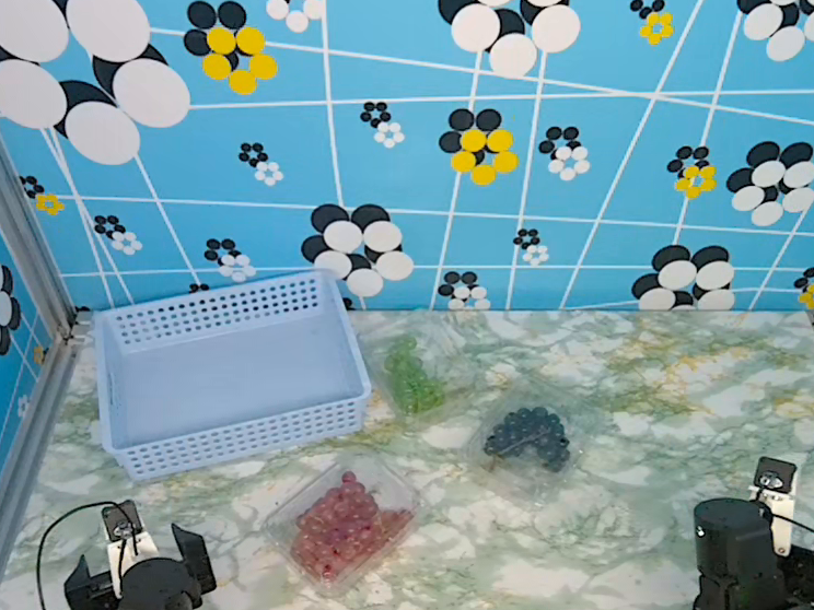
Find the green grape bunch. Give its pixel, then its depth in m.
(410, 382), 1.124 m
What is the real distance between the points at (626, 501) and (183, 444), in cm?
56.4
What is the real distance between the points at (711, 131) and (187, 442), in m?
0.771
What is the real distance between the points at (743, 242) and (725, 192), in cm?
9.5
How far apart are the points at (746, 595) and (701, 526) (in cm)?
6.8
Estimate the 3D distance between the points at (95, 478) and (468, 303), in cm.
60.3
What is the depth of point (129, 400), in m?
1.110
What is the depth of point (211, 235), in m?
1.165
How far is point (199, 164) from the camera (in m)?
1.070
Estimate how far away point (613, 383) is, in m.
1.152
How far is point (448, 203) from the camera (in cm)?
112.2
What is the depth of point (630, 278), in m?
1.227
